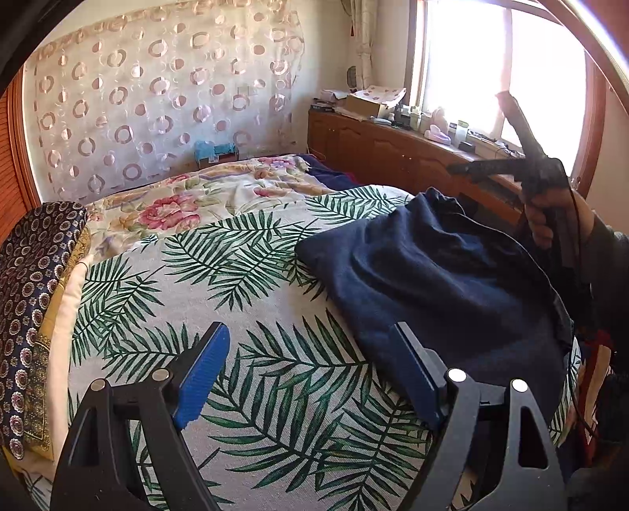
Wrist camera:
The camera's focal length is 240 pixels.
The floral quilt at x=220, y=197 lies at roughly 910 millimeters from the camera.
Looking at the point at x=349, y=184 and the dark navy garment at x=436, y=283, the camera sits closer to the dark navy garment at x=436, y=283.
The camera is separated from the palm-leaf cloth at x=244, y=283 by 223 millimeters.
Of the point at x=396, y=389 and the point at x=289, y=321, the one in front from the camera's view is the point at x=396, y=389.
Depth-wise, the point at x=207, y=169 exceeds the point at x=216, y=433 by 964 millimeters.
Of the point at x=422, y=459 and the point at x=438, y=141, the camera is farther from the point at x=438, y=141.
